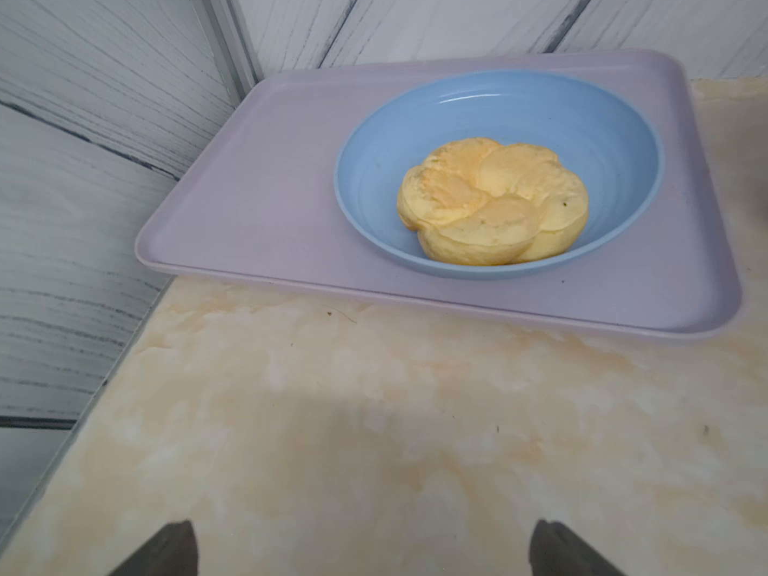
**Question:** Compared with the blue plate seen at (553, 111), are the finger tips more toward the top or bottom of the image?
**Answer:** bottom

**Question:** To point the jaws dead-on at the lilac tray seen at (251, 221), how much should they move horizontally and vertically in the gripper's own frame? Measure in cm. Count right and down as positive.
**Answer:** (-7.3, -3.1)

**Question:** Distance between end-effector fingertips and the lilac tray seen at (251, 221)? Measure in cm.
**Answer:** 22.4

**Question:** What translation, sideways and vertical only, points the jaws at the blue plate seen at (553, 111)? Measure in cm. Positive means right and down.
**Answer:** (+14.5, -9.9)

